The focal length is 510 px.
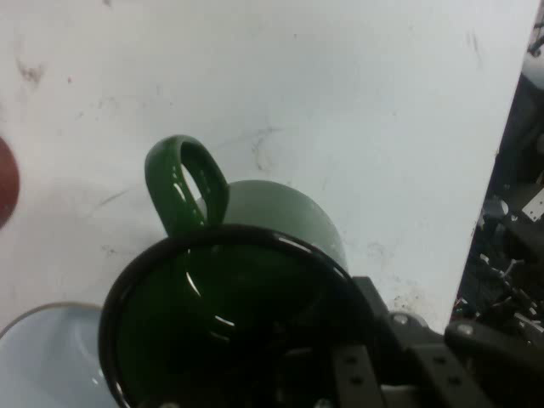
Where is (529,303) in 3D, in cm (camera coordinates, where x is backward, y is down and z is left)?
(-68.8, 13.2, -34.0)

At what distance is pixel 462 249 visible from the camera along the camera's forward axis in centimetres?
35.8

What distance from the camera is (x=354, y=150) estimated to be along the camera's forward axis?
0.360 metres

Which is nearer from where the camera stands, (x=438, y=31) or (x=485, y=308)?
(x=438, y=31)

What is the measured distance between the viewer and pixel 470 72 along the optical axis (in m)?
0.350

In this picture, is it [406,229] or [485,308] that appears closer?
[406,229]

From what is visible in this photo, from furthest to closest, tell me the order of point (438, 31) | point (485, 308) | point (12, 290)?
point (485, 308) > point (12, 290) > point (438, 31)

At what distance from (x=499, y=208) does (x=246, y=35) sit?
1.381 feet

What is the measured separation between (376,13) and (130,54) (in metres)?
0.174

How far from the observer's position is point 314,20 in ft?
1.170

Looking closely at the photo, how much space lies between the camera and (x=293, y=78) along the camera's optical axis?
360 millimetres

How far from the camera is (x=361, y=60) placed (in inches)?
14.01

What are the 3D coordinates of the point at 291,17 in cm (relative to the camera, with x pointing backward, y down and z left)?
(-35.8, -12.9, -1.4)

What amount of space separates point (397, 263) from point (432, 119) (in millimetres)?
102

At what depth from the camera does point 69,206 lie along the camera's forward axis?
379mm

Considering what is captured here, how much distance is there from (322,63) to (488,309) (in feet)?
1.661

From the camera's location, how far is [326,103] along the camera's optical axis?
360mm
